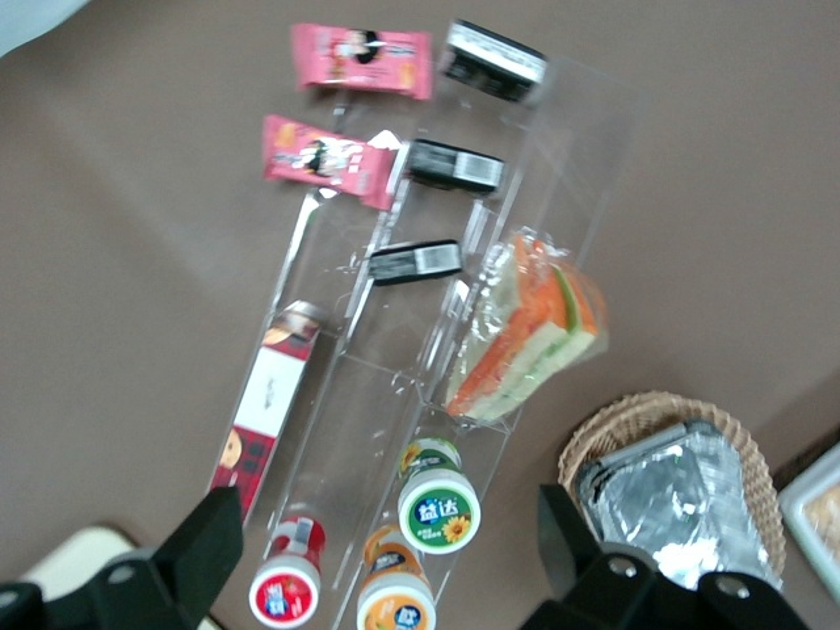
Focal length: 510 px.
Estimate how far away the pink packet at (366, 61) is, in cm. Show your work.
Actual span ≈ 12.5 cm
Edges: (293, 56), (431, 66)
Span in pixels = √((431 - 293)² + (66 - 56)²) = 138 px
Distance = focal length · actual span / span in pixels = 510 · 12.5 / 138 = 46.2 cm
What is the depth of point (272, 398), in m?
0.440
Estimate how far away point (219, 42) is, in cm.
49.8
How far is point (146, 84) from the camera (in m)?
0.499
